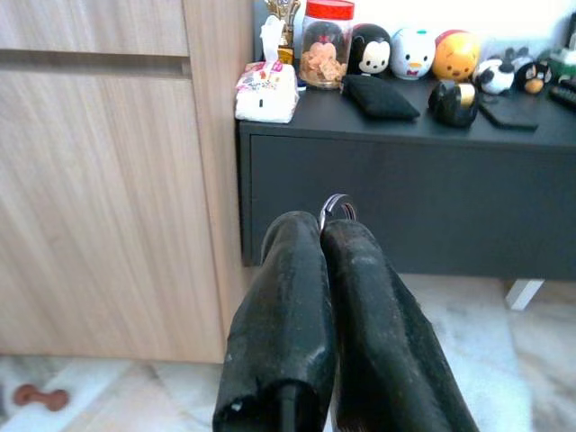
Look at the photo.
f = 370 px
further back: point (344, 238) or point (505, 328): Point (505, 328)
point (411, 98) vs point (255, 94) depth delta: 17.0 cm
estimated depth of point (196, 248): 54.1 cm
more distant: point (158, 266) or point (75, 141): Point (158, 266)
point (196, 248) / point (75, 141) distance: 21.3 cm
